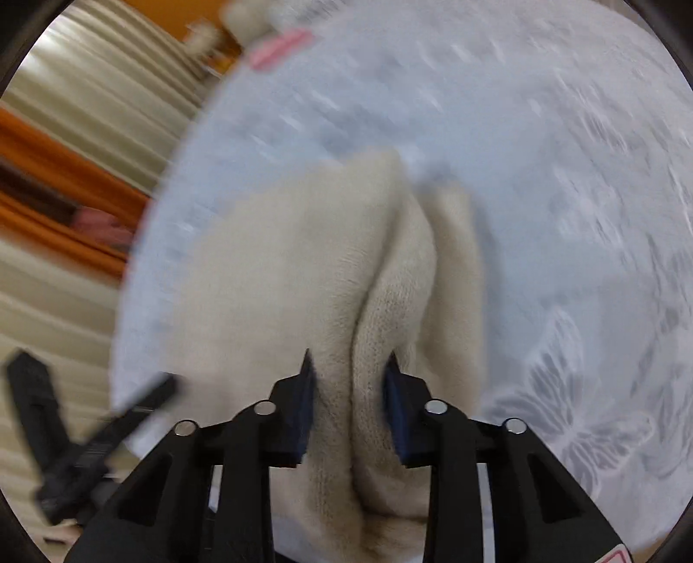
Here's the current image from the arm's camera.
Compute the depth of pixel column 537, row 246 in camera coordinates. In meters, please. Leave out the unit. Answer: 0.148
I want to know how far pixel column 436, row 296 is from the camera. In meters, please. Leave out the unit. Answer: 0.149
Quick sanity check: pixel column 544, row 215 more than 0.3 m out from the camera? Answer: no
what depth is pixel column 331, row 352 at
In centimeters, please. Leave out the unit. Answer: 11.4
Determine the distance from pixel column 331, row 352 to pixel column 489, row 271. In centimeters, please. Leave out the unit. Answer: 11.7
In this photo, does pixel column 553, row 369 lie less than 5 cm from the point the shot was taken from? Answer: no
